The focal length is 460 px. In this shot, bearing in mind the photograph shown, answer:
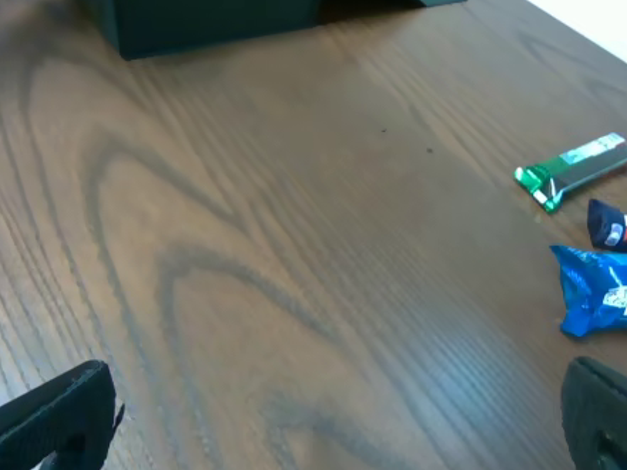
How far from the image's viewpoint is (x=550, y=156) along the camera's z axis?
0.371m

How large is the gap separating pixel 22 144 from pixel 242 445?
0.217 metres

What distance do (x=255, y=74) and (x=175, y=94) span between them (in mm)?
67

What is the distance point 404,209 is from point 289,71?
0.159m

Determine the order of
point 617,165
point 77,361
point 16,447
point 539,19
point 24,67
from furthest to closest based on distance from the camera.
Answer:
point 539,19, point 617,165, point 24,67, point 77,361, point 16,447

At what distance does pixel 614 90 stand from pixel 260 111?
38.7 cm

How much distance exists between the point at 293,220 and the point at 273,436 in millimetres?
123

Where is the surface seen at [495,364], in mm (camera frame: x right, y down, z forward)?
(97, 69, 243)

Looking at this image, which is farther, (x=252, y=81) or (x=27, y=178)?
(x=252, y=81)

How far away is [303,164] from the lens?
31.0cm

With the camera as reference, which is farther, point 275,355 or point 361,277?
point 361,277

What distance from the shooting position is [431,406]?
0.223 m

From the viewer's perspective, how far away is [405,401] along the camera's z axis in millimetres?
222

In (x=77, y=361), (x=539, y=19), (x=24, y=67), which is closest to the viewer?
(x=77, y=361)

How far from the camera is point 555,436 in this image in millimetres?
224

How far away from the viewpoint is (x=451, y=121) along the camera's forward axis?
0.373 meters

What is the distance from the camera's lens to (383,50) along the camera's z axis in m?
0.425

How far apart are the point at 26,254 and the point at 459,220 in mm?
252

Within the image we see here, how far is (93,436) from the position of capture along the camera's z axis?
0.296 ft

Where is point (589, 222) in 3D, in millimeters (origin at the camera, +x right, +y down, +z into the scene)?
(199, -9, 323)

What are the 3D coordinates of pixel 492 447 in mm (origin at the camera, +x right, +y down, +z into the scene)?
(85, 101, 216)

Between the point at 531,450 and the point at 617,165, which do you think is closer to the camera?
the point at 531,450

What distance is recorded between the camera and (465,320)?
10.13 inches
